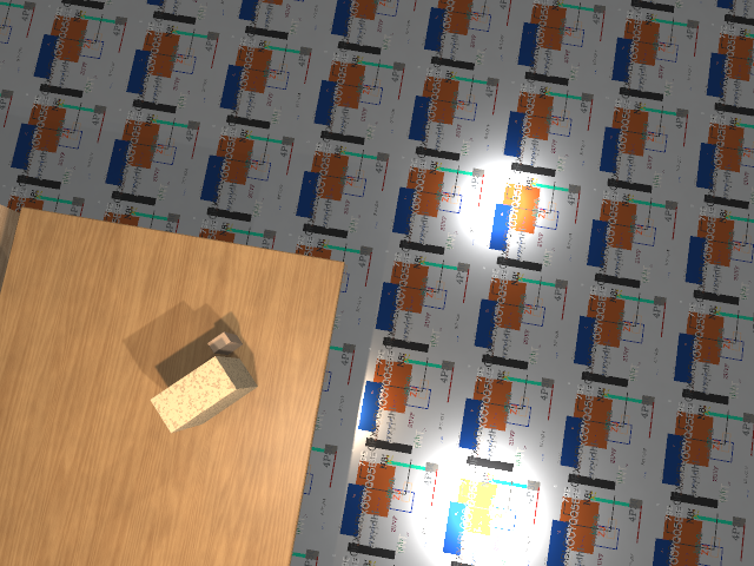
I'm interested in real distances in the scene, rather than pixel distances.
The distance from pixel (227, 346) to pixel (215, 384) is 0.118 m.
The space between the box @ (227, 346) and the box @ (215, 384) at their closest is 0.017 m.
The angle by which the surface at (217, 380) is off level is 0 degrees.
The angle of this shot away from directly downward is 8 degrees.
